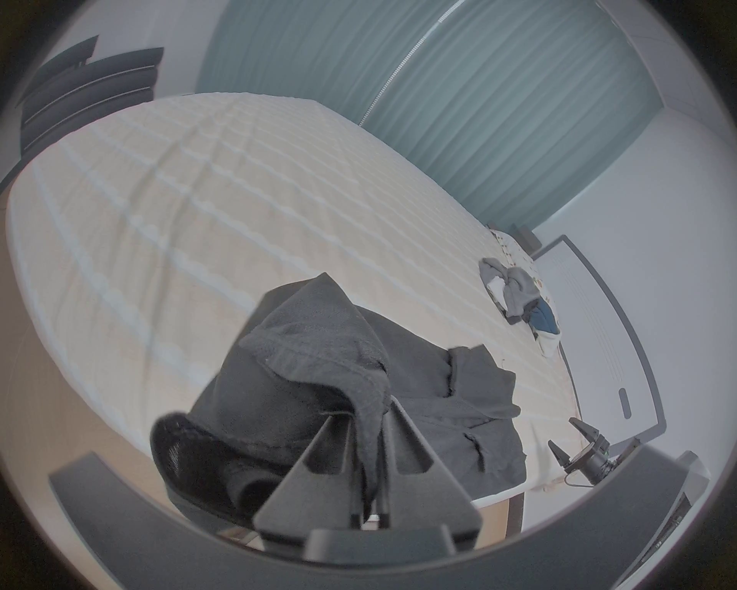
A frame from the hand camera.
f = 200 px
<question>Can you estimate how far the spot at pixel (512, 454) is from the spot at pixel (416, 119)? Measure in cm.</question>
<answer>~169.0 cm</answer>
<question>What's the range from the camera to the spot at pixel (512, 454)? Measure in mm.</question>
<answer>The spot at pixel (512, 454) sits about 215 mm away.</answer>
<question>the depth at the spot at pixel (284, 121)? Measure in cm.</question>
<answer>44.5 cm or so.</answer>
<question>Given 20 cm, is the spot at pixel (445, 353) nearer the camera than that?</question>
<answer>no</answer>
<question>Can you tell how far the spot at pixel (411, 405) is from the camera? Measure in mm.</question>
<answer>183 mm, roughly.</answer>
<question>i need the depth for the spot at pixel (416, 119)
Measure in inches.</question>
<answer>42.0 in from the camera.</answer>
